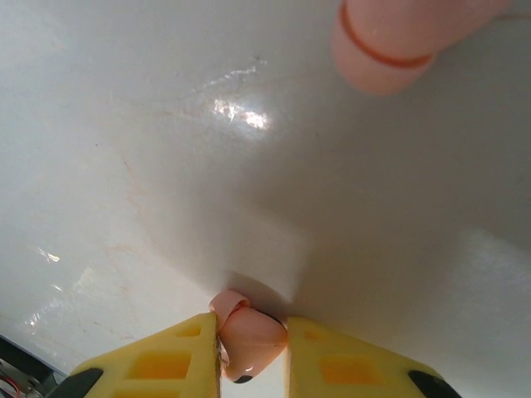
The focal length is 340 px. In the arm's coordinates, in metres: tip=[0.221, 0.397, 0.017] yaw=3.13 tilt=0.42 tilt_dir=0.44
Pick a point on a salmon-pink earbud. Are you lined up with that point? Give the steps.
Salmon-pink earbud: at (251, 336)
Where the gripper would land: (254, 332)
Error right in the image ≈ 0.002 m
Error up in the image ≈ 0.010 m
Image right, in the arm's axes = (cos(yaw), sin(yaw)) = (cos(3.13), sin(3.13)) = (-1.000, 0.012)
Image up, in the arm's axes = (-sin(yaw), cos(yaw)) = (-0.012, -1.000)
Move = error right × image right + error up × image up = 0.002 × (-1.000, 0.012) + 0.010 × (-0.012, -1.000) = (-0.002, -0.010) m
Goal = tip + move = (0.221, 0.397) + (-0.002, -0.010) = (0.219, 0.387) m
Length of the move = √((-0.002)² + (-0.010)²) = 0.010 m
Lined up (within 0.02 m)? 0.010 < 0.02, so yes
